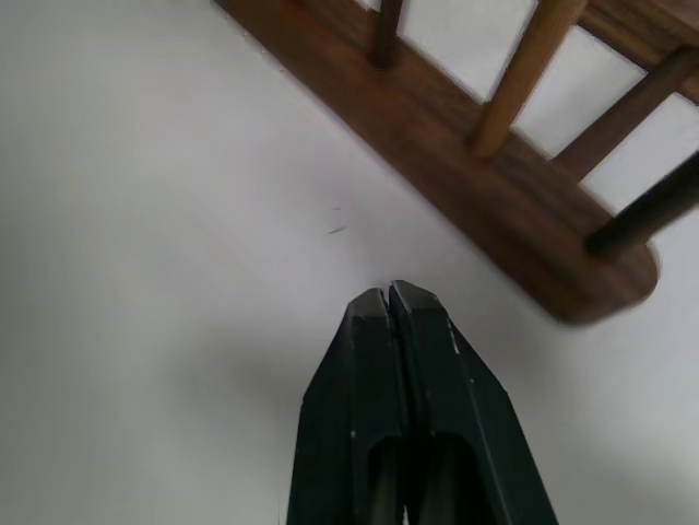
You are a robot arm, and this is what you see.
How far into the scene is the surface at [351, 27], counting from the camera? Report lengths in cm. 13.5 centimeters
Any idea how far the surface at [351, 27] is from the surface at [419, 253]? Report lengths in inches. 3.0 inches
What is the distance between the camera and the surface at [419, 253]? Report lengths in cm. 12.0 centimeters
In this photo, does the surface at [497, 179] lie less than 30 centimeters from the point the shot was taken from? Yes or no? yes
